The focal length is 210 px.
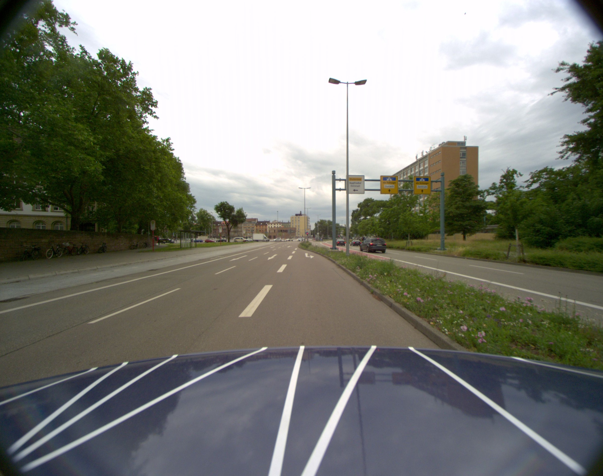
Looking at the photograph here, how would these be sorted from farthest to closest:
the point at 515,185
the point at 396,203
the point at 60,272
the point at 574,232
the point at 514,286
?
1. the point at 396,203
2. the point at 515,185
3. the point at 574,232
4. the point at 60,272
5. the point at 514,286

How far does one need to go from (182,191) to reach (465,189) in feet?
142

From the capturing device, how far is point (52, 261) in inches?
587

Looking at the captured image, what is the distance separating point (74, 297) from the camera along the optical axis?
699 cm

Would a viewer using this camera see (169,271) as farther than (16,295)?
Yes

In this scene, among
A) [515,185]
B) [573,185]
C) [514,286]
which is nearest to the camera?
[514,286]

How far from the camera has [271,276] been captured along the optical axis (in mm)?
9592

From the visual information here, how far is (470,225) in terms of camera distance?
1237 inches

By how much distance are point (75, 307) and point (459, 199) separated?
1689 inches

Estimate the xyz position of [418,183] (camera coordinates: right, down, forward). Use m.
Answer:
(10.99, -5.35, 20.12)

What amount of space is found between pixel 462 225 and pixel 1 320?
41.9 metres

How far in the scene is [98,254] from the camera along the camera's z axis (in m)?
21.4

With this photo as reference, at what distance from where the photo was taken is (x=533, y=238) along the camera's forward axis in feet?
64.3

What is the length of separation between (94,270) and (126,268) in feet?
5.11

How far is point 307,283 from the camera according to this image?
7931 mm

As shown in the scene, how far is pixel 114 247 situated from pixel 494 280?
34372mm

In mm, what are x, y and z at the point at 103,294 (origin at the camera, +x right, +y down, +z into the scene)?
(-6832, 1863, 7248)

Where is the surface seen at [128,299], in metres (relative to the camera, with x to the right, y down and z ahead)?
(-5.33, 1.82, 6.50)

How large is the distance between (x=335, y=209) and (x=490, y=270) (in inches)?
469

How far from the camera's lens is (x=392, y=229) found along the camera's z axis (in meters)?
51.0

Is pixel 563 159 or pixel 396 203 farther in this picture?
pixel 396 203

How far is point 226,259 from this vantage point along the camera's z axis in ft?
62.3

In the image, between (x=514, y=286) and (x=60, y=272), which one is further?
(x=60, y=272)
